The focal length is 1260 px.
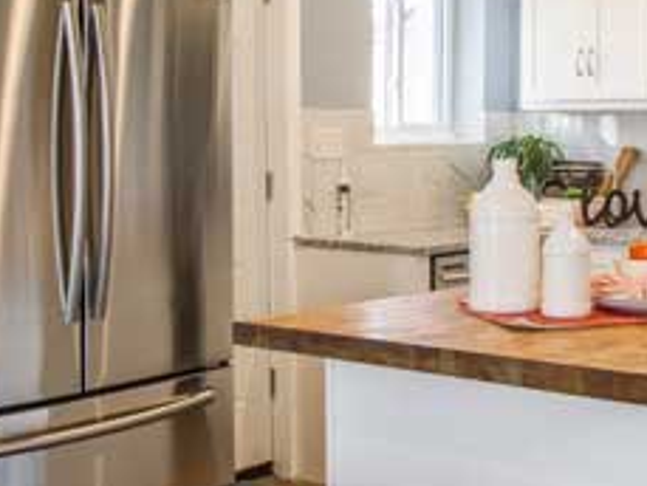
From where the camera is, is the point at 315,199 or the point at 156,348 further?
the point at 315,199

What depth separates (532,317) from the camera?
233 cm

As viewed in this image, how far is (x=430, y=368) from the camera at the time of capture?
2.05 meters

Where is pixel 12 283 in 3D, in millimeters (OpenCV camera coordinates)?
(-675, 88, 2688)

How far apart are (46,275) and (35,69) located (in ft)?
1.49

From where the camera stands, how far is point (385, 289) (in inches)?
183

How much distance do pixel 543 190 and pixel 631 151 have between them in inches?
15.8

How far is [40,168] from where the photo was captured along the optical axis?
274 centimetres

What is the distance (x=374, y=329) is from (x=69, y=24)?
3.48ft

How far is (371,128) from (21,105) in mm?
2666

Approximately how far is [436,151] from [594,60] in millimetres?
742

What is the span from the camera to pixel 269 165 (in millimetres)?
4757

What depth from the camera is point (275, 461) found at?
485 cm

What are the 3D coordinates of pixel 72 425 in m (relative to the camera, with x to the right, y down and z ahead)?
(-0.57, 0.42, 2.83)

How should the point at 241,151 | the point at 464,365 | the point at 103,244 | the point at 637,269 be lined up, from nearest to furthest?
the point at 464,365, the point at 637,269, the point at 103,244, the point at 241,151

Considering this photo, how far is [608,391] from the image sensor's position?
1851 mm

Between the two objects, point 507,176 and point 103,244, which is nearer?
point 507,176

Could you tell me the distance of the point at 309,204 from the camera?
16.1 ft

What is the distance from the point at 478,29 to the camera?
5.84 m

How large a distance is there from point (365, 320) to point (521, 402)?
0.32 metres

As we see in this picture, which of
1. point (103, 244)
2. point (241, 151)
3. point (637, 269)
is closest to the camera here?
point (637, 269)

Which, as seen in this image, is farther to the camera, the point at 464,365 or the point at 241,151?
the point at 241,151

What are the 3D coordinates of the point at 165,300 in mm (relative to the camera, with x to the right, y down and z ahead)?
(-389, 142, 3071)
